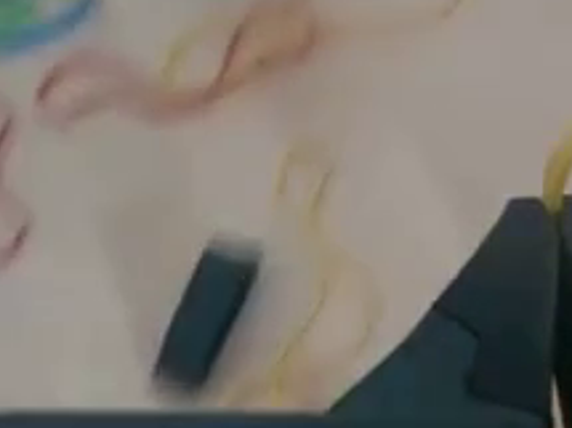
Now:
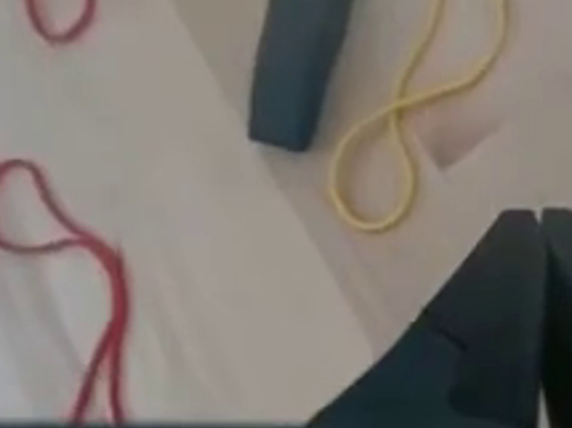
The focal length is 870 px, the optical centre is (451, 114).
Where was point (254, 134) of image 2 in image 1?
[158, 379]
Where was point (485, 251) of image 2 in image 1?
on the gripper
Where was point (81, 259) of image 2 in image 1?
out of view
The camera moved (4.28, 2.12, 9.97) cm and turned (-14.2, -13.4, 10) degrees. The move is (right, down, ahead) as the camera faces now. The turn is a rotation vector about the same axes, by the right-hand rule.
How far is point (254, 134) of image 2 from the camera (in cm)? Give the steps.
In image 1: (158, 379)
Lens distortion: small
Corrected for the turn = (158, 379) rotated by (14.2, 13.4, -10) degrees = (407, 175)
Parallax in x = 407 - 254 = 153 px
Pixels from centre = 407 - 451 = -44 px
Depth = (focal length · move right - pixels from centre · move ahead) / parallax = (870 · 4.28 - (-44) · 9.97) / 153 = (3723.6 - (-438.68)) / 153 = 4162.28 / 153 = 27.2 cm
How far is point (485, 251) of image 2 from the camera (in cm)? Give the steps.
In image 1: it moves with the camera, so can't triangulate
Depth ≈ 9.6 cm
